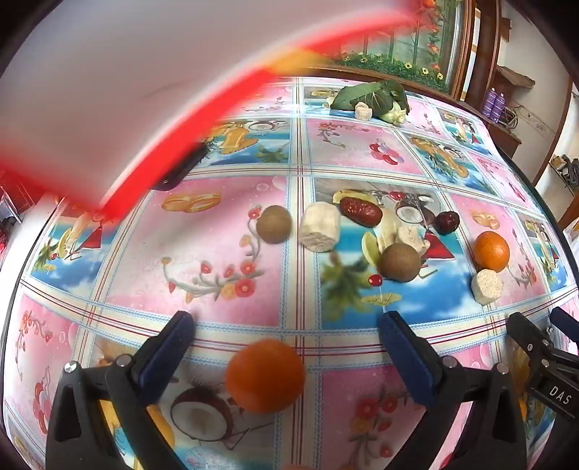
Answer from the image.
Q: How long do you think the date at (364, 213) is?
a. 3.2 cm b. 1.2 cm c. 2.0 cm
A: a
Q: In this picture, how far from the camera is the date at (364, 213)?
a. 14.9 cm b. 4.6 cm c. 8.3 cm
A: a
